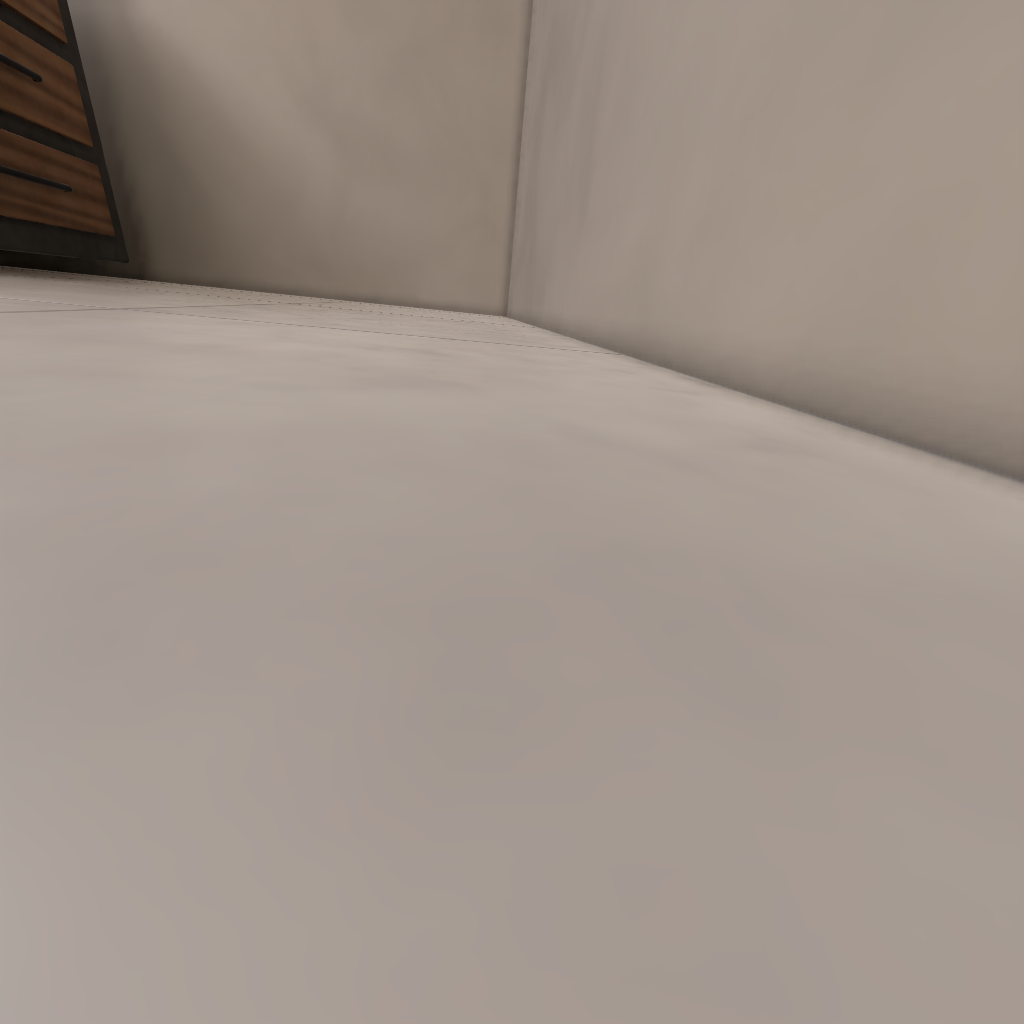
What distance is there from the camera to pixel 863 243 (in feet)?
0.84

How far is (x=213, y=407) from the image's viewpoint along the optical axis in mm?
164

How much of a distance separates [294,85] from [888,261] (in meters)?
1.98

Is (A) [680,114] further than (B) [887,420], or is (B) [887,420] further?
(A) [680,114]

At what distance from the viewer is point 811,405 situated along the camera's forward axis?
0.945 ft

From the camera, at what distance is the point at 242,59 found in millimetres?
1405

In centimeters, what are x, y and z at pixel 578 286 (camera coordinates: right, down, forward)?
(12.4, -42.2, 82.1)

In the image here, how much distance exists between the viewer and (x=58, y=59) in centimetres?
114.5

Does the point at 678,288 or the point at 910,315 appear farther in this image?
the point at 678,288

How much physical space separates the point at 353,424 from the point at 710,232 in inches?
16.24

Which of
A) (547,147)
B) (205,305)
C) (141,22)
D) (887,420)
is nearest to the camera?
(887,420)

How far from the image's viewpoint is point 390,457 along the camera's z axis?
133 mm

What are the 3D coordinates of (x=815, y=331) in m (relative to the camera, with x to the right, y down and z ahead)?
(0.198, -0.118, 0.287)

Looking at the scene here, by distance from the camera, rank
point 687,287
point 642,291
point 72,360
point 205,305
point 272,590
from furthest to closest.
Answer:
point 205,305, point 642,291, point 687,287, point 72,360, point 272,590

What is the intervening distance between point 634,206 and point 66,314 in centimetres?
63.1

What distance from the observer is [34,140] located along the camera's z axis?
1103 mm

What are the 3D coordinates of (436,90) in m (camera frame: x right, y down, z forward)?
(-0.257, -1.436, 1.496)

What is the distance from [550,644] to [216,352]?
1.030 feet

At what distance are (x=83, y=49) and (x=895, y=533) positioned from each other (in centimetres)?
236.4

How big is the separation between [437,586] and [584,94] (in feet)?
3.61

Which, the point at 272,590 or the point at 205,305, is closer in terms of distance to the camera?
the point at 272,590

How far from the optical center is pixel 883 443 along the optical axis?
221 millimetres

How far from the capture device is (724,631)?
72 mm
